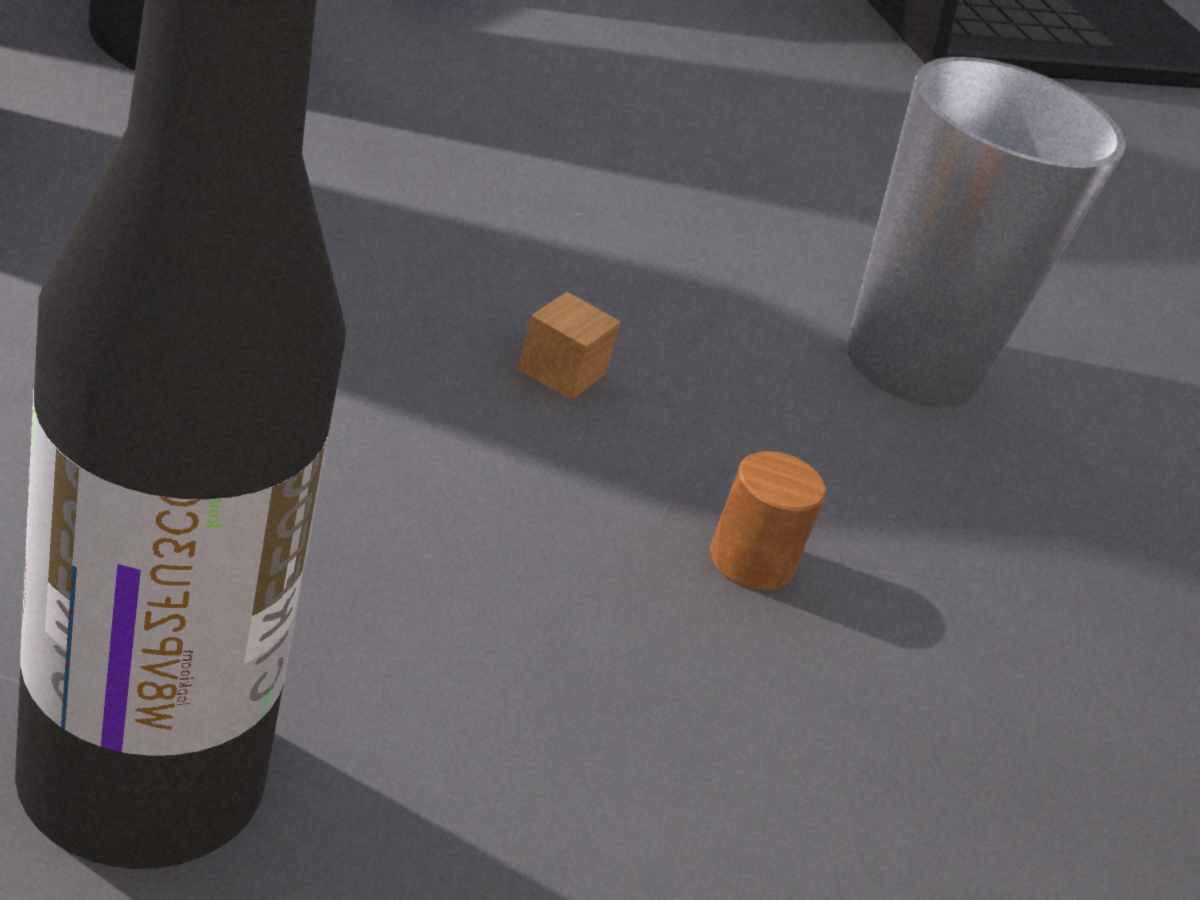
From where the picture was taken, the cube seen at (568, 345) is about 58.6 cm away.
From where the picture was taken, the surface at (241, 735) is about 39.7 cm away.
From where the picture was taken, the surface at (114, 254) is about 32.1 cm away.
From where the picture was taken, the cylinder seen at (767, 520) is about 52.4 cm away.
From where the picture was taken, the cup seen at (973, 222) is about 59.1 cm away.
